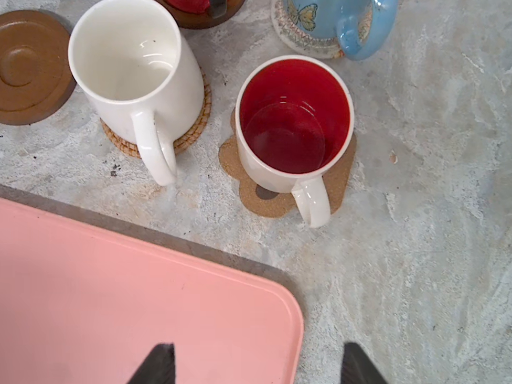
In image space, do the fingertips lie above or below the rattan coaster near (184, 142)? Below
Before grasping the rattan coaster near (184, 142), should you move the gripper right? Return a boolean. False
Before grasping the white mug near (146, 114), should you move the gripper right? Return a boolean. False
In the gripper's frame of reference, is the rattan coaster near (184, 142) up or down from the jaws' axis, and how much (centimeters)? 4.5 down
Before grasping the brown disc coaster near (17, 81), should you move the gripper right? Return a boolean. False
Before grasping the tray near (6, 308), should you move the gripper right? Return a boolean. False
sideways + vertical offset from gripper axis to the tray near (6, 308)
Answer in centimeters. 20.5 left, 15.2 down
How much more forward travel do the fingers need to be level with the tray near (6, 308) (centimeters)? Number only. 15.9
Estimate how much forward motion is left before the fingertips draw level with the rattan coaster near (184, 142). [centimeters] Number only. 24.3
